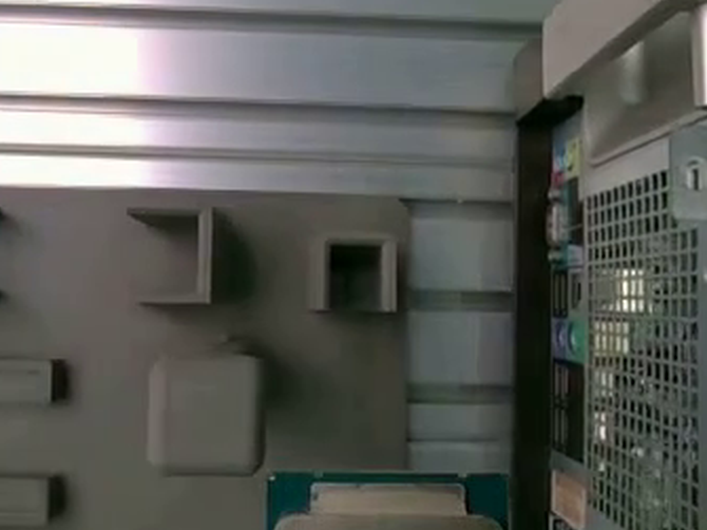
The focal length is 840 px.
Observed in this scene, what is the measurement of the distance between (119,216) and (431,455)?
0.166 meters

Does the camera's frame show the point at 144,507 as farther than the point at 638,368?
Yes

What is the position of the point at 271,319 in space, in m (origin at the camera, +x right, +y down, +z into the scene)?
(-0.034, 0.023, 0.350)

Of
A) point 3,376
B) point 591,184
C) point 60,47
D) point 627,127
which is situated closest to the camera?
point 627,127

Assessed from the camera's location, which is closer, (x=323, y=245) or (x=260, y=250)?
(x=323, y=245)

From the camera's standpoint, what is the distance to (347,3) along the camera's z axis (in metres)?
0.364

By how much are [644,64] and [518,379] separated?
0.460 feet

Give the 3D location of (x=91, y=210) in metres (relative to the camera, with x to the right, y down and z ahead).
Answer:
(-0.109, -0.023, 0.347)

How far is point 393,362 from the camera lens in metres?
0.354

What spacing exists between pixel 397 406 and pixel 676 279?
15.0cm

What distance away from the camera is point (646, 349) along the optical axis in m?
0.253

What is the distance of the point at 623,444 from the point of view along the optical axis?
0.271 m

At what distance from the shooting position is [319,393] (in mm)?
350

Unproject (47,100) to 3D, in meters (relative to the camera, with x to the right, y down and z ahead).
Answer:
(-0.131, -0.071, 0.355)

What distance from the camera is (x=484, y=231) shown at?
0.364m

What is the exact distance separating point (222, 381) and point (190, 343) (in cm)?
14.1

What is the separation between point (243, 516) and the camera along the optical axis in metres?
0.345

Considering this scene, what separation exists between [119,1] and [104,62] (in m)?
0.028

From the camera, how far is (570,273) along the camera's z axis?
323mm

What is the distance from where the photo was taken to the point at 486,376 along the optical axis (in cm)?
36.1

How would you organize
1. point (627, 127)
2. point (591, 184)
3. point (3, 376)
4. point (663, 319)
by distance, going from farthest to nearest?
point (3, 376), point (591, 184), point (627, 127), point (663, 319)

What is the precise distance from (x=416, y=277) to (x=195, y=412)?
0.555 ft

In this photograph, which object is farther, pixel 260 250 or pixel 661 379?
pixel 260 250
